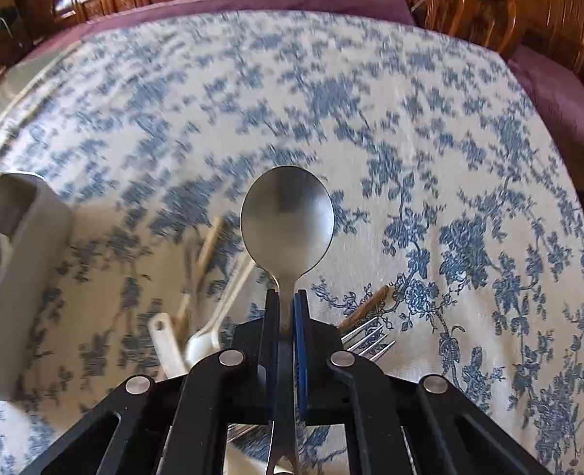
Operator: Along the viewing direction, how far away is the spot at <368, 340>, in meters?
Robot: 0.181 meters
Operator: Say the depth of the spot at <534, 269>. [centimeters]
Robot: 19.7 centimeters
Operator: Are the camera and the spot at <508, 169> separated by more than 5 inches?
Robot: Yes
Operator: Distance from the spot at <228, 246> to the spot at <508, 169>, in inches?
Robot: 11.3 inches
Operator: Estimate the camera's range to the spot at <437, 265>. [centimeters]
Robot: 20.5 centimeters
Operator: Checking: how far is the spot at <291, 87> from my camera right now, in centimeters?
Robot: 31.1 centimeters
